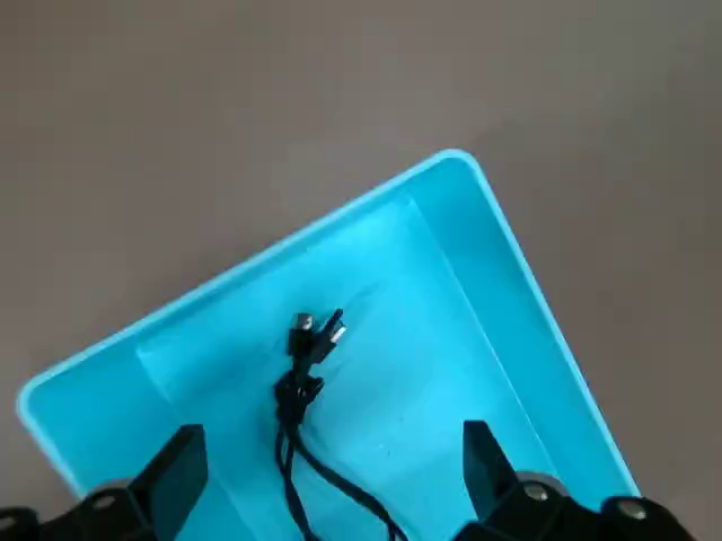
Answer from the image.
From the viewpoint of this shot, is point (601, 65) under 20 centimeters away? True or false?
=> false
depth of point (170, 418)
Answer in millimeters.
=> 296
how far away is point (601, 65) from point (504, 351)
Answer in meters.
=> 0.220
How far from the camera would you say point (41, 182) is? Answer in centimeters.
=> 27.7
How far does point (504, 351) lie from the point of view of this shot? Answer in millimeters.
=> 307
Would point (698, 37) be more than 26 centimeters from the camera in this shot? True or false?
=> true
